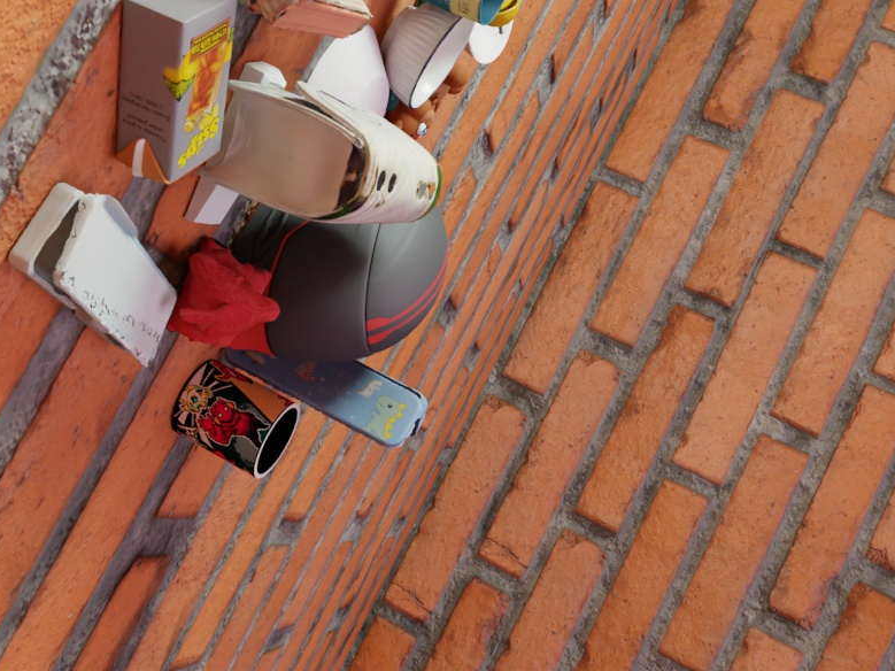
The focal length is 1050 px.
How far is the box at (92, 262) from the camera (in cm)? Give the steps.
Endpoints: (36, 211), (170, 316)
True span: about 12.3 cm
Span in pixels = sqrt((170 - 36)^2 + (316 - 211)^2) = 170 px
Distance = focal length * true span / span in pixels = 1050 * 12.3 / 170 = 76.0 cm
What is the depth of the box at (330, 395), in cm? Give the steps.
Endpoints: (226, 348), (405, 439)
True span: about 20.5 cm
Span in pixels = sqrt((405 - 226)^2 + (439 - 348)^2) = 201 px
Distance = focal length * true span / span in pixels = 1050 * 20.5 / 201 = 107.1 cm
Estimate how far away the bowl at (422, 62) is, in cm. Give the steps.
Endpoints: (453, 14), (401, 103)
True span: about 10.6 cm
Span in pixels = sqrt((453 - 401)^2 + (103 - 14)^2) = 103 px
Distance = focal length * true span / span in pixels = 1050 * 10.6 / 103 = 108.1 cm
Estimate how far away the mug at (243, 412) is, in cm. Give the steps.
Endpoints: (182, 387), (288, 446)
True span: about 12.2 cm
Span in pixels = sqrt((288 - 182)^2 + (446 - 387)^2) = 121 px
Distance = focal length * true span / span in pixels = 1050 * 12.2 / 121 = 105.9 cm
